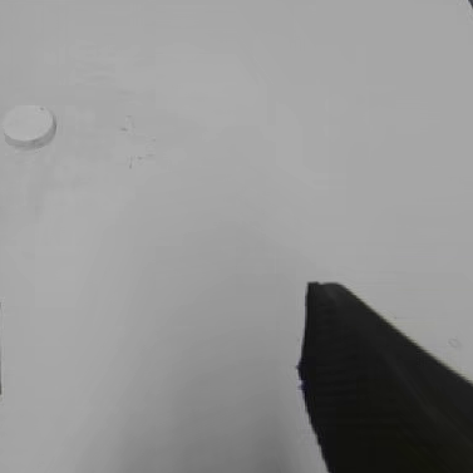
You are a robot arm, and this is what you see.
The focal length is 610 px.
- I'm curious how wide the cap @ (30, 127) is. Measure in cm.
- 4 centimetres.
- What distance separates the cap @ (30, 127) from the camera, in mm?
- 475 millimetres.
